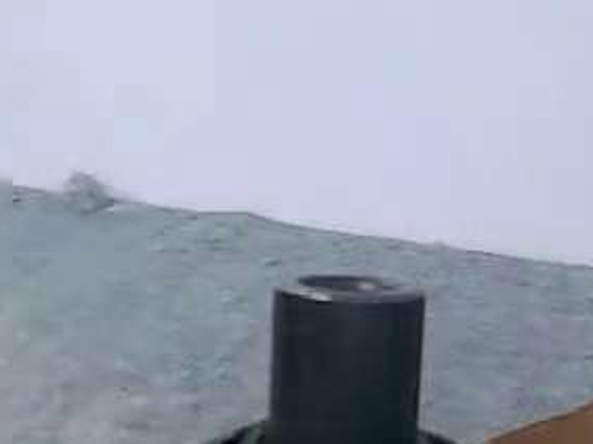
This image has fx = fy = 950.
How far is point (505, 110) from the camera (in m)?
0.537
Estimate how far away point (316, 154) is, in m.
0.606
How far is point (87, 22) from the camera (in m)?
0.618
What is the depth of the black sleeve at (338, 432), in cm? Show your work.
Actual size ≈ 1.9 cm
Endpoints: (265, 431), (417, 435)
Apparent size = √((417 − 265)² + (435 − 431)²) = 152 px
Depth = focal length × actual size ÷ apparent size = 950 × 1.9 ÷ 152 = 11.9 cm
